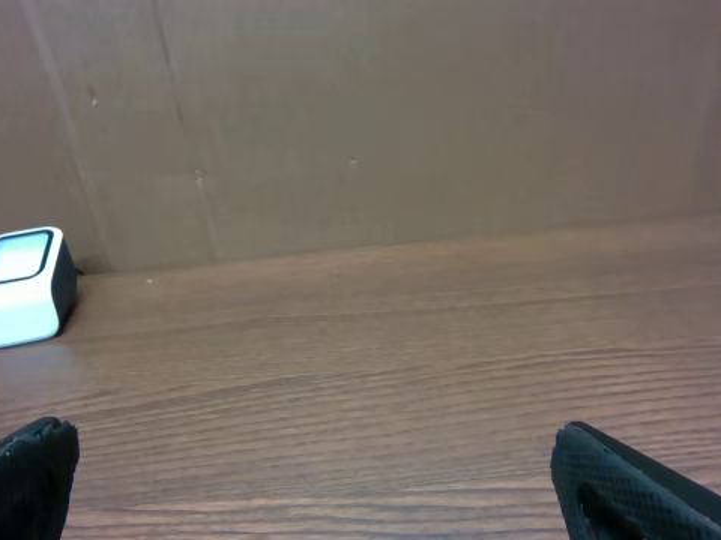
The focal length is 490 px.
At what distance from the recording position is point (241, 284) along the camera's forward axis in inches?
22.77

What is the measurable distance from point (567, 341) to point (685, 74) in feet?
1.27

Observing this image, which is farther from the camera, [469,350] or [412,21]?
[412,21]

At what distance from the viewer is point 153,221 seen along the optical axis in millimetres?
619

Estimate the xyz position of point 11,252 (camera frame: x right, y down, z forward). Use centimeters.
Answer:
(-39.1, -1.9, 51.3)

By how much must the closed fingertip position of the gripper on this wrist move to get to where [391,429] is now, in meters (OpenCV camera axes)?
(0.029, 0.079, 0.255)

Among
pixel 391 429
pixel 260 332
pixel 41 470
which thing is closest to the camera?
pixel 41 470

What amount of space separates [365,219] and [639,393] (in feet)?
1.21

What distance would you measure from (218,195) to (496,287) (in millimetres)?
353

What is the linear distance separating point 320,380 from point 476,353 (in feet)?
0.44

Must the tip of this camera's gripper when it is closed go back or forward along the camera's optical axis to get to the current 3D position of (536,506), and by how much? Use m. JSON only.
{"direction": "forward", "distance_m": 0.194}

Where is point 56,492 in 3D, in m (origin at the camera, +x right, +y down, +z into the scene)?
(-0.056, 0.041, 0.085)

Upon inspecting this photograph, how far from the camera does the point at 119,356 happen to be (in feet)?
1.50

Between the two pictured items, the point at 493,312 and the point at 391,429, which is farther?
the point at 493,312

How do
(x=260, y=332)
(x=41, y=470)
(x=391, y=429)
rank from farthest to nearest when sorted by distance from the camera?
(x=260, y=332), (x=391, y=429), (x=41, y=470)

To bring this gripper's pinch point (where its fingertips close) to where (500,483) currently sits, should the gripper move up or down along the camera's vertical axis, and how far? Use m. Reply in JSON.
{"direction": "down", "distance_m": 0.096}

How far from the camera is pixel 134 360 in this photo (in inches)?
17.67

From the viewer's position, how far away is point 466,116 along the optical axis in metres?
0.59

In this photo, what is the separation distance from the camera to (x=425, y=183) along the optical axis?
2.046ft

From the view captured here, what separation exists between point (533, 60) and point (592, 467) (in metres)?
0.58

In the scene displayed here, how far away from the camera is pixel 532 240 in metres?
0.62

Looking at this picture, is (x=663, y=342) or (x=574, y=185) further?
(x=574, y=185)

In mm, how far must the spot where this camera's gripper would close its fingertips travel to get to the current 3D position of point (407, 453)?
254

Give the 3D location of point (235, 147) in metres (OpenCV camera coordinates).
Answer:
(-0.154, -0.150, 0.584)

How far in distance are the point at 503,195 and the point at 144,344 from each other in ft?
1.52

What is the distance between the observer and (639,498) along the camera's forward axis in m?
0.07

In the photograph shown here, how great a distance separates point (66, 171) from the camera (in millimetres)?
582
